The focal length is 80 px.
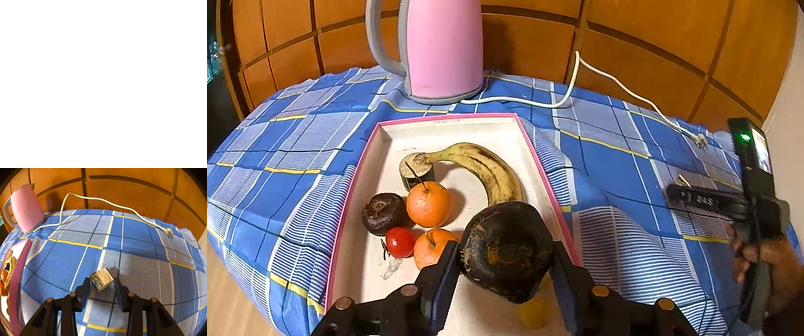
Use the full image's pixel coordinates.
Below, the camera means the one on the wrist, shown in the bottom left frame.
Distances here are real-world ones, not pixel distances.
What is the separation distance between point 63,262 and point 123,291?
5.13 inches

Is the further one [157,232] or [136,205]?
[136,205]

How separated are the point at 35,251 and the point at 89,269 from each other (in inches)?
6.42

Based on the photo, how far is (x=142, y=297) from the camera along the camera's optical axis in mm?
114

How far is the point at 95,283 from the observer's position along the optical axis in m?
0.106

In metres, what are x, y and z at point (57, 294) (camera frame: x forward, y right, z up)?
(0.116, -0.080, -0.066)

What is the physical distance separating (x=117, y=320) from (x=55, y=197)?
521 mm

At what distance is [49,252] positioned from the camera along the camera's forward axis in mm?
167

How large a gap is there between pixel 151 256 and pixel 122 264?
0.259ft

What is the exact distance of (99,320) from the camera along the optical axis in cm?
9.5

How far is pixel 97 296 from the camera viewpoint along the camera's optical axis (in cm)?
11.9

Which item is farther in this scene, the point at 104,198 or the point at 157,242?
the point at 104,198

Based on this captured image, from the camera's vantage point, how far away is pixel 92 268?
0.487 feet

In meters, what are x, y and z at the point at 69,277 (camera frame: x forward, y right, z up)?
(0.137, -0.061, -0.036)

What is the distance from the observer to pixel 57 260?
15.7 centimetres

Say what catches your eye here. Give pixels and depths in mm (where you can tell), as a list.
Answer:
- small cut block (101,281): 106 mm
- blue checked cloth (136,232): 205 mm
- loose plug (168,233)

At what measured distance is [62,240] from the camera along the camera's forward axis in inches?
7.51

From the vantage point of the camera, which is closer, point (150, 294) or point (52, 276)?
point (150, 294)
